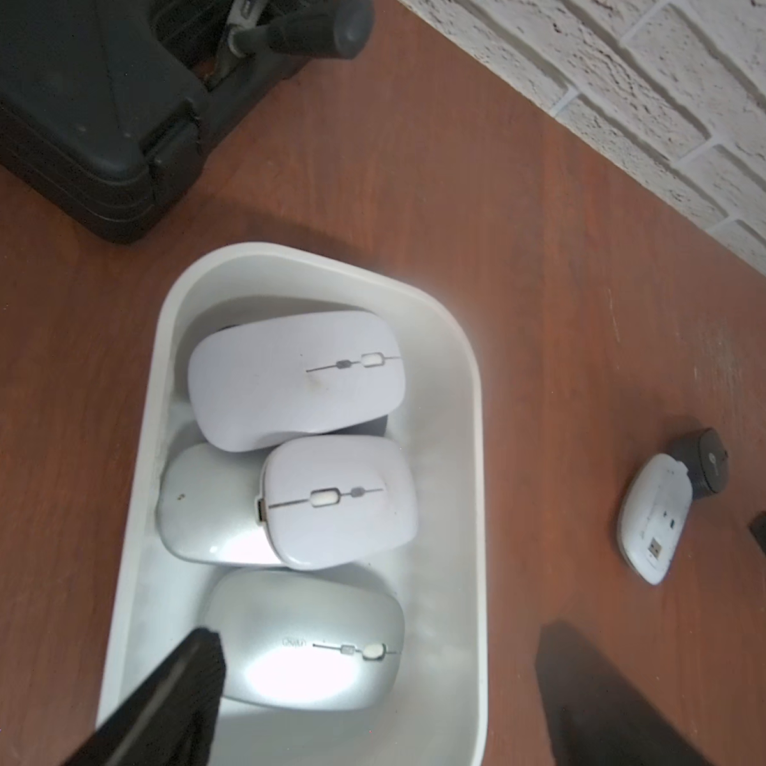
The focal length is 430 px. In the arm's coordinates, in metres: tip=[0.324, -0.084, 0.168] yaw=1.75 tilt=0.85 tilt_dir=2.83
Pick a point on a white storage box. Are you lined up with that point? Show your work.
White storage box: at (475, 424)
Going straight down, the gripper lands at: (253, 570)
Gap right in the image ≈ 0.103 m
Gap up in the image ≈ 0.069 m
Image right, in the arm's axes = (cos(yaw), sin(yaw)) = (cos(1.75), sin(1.75)) = (-0.178, 0.984)
Image up, in the arm's axes = (-sin(yaw), cos(yaw)) = (-0.984, -0.178)
Move = gap right × image right + gap up × image up = 0.103 × (-0.178, 0.984) + 0.069 × (-0.984, -0.178) = (-0.086, 0.089) m
Target = tip + move = (0.324, -0.084) + (-0.086, 0.089) = (0.238, 0.005) m
Length of the move = √((-0.086)² + 0.089²) = 0.124 m
Lined up (within 0.02 m)? 0.124 ≥ 0.02, so no
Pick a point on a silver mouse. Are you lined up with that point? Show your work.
Silver mouse: at (306, 638)
Going straight down, the gripper lands at: (253, 570)
Gap right in the image ≈ 0.026 m
Gap up in the image ≈ -0.030 m
Image right, in the arm's axes = (cos(yaw), sin(yaw)) = (cos(1.75), sin(1.75)) = (-0.178, 0.984)
Image up, in the arm's axes = (-sin(yaw), cos(yaw)) = (-0.984, -0.178)
Move = gap right × image right + gap up × image up = 0.026 × (-0.178, 0.984) + (-0.030) × (-0.984, -0.178) = (0.025, 0.031) m
Target = tip + move = (0.324, -0.084) + (0.025, 0.031) = (0.349, -0.053) m
Length of the move = √(0.025² + 0.031²) = 0.040 m
Lined up (within 0.02 m)? 0.040 ≥ 0.02, so no
